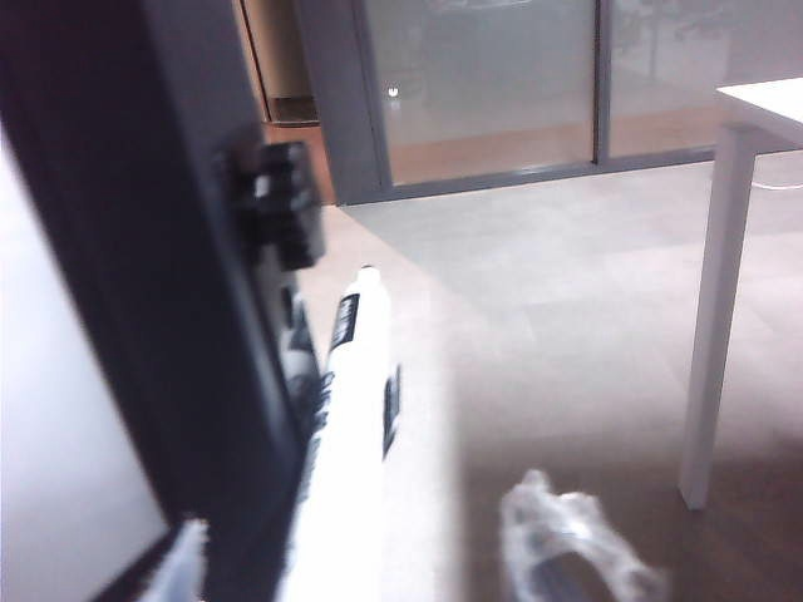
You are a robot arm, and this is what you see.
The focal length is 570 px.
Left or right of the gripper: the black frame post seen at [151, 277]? left
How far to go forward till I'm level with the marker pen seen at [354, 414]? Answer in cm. 3.0
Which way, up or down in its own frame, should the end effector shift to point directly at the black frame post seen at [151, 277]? up
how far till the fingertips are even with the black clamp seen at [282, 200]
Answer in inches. 1.1
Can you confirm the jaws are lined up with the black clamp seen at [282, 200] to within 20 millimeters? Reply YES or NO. NO
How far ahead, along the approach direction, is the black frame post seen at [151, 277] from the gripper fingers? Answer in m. 0.017
